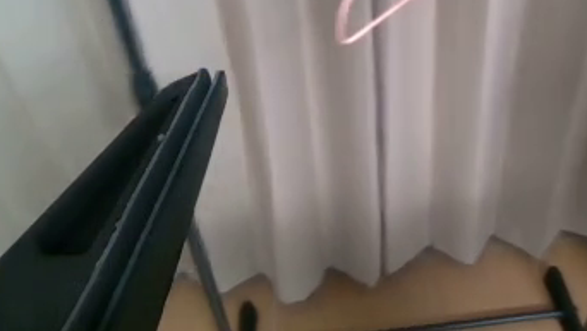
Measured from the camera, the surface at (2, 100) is 42.6in away.
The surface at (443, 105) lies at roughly 42.5in from the camera.
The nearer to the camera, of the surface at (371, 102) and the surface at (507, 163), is the surface at (371, 102).
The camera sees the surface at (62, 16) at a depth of 37.8in.
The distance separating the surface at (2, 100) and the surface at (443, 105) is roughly 31.7in.
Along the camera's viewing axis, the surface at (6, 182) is 49.6in out.
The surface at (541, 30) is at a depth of 37.7in.
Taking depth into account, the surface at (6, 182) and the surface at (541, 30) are 43.7in apart.
